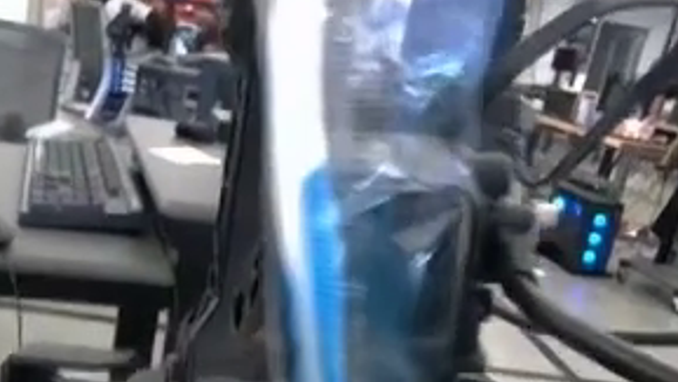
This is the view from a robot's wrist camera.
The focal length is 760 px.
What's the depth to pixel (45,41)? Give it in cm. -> 297.6
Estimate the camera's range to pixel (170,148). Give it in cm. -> 121.7
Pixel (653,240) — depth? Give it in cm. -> 493.7
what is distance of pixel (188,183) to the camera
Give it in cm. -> 102.4
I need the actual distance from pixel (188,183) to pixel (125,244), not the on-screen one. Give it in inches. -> 5.6
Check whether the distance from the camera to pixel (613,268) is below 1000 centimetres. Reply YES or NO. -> YES
